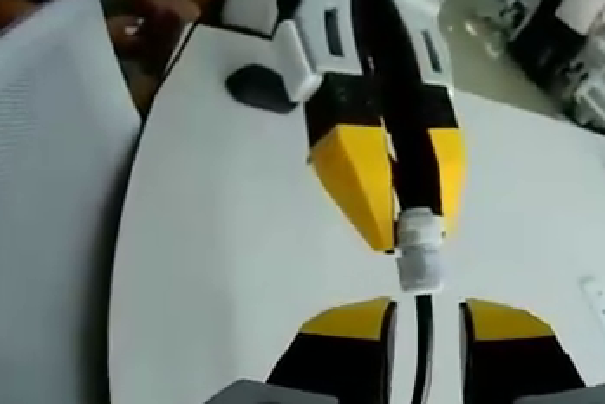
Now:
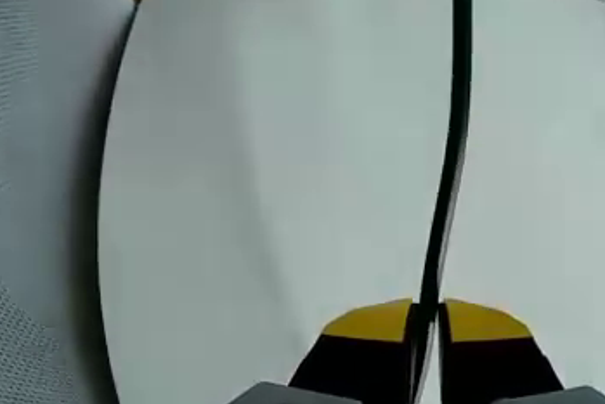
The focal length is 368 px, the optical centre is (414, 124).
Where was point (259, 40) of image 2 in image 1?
[255, 194]
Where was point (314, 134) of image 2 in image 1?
[300, 303]
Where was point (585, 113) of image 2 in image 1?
[554, 274]
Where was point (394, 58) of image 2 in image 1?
hidden
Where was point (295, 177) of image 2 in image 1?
[281, 343]
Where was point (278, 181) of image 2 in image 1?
[266, 345]
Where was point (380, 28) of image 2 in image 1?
hidden
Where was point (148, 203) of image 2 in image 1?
[152, 347]
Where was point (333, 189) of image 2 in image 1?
hidden
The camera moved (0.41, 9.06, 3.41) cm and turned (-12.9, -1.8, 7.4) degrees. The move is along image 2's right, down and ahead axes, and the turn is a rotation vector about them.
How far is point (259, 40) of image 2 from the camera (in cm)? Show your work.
Same point in image 1: (255, 194)
Lens distortion: too large to triangulate
Depth ~ 31.9 cm
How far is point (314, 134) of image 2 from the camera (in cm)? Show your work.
Same point in image 1: (300, 303)
Lens distortion: too large to triangulate
Depth ~ 27.5 cm
